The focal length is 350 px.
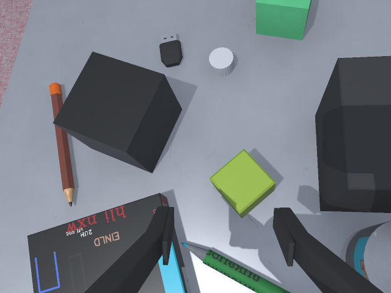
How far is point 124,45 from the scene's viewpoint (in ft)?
1.03

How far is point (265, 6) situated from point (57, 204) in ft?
0.73

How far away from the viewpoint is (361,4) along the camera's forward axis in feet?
0.94

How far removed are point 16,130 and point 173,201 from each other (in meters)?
0.16

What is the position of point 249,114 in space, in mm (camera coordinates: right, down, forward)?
(43, -25, 273)

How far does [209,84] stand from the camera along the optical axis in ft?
0.94

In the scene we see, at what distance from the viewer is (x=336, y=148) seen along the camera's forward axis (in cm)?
19.1

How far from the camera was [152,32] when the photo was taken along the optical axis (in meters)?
0.31

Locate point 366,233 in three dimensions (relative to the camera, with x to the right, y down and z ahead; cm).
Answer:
(9.5, 4.8, 19.2)

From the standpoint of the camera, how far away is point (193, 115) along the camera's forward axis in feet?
0.92

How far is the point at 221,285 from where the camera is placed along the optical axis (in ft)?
0.78

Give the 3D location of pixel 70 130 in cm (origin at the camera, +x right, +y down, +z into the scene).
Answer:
(-8.3, -1.1, 23.2)

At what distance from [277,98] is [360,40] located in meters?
0.08

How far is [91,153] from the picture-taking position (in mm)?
287

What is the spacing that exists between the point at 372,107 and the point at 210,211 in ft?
0.43

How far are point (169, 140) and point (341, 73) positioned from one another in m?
0.14

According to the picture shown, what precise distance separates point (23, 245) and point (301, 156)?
0.22m

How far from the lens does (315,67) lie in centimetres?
27.6
